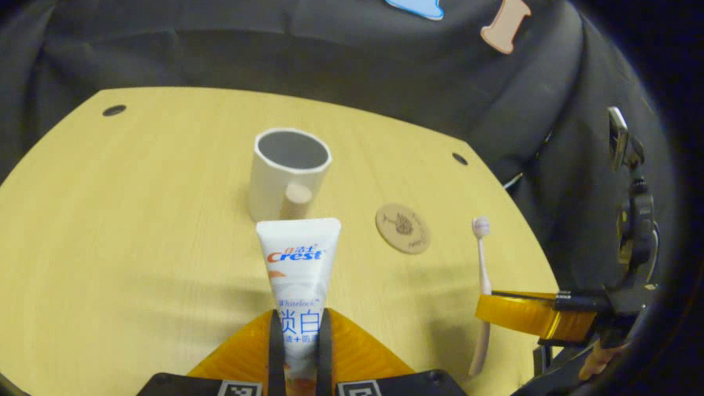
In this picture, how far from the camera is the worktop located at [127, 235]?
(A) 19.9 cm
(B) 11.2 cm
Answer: (A) 19.9 cm
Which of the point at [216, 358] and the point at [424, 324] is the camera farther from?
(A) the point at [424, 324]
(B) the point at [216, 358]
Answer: (A) the point at [424, 324]
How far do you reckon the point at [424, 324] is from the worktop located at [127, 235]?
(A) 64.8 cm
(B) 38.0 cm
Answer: (B) 38.0 cm
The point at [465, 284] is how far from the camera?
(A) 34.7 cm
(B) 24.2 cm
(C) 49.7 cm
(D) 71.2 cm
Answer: (A) 34.7 cm
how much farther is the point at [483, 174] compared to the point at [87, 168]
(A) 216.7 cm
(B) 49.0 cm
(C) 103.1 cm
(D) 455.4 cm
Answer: (B) 49.0 cm
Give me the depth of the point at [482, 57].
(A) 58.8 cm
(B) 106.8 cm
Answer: (A) 58.8 cm
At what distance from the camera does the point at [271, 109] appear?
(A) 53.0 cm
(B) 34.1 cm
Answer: (A) 53.0 cm
